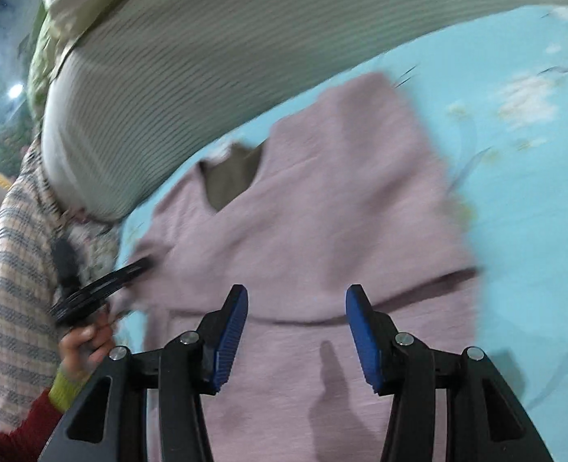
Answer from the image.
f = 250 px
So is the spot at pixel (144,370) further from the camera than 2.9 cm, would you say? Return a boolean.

True

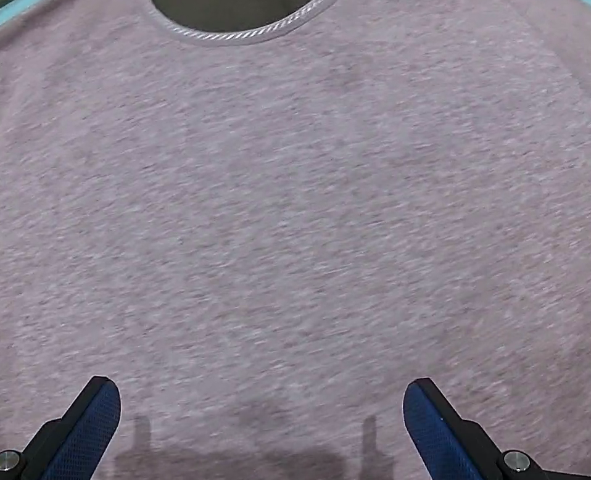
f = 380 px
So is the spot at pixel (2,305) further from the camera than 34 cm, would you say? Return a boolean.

False

